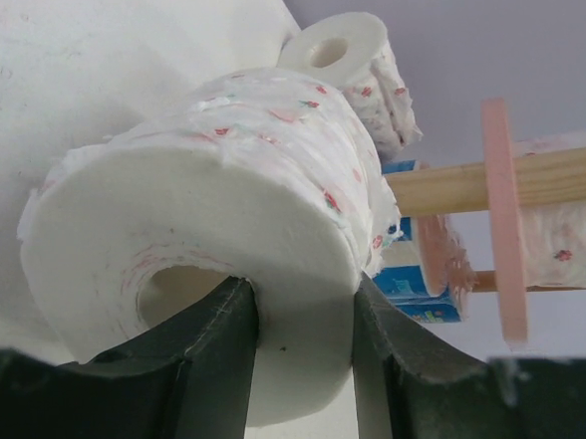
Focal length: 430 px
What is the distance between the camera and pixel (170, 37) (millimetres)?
Looking through the camera, pixel (170, 37) is about 286 millimetres away.
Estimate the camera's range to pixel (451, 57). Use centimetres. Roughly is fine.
Measured from the camera, pixel (451, 57) is 53 centimetres away.
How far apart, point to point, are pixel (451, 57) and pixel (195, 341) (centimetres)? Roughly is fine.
A straight line from pixel (451, 57) to pixel (195, 341) would be 55 centimetres long.
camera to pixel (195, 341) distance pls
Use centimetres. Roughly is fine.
Seen from the camera, pixel (195, 341) lies at a depth of 8 centimetres.
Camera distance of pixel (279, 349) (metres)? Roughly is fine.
The z-distance from the camera to pixel (279, 349) is 0.13 metres.
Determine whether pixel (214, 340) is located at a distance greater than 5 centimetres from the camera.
Yes.
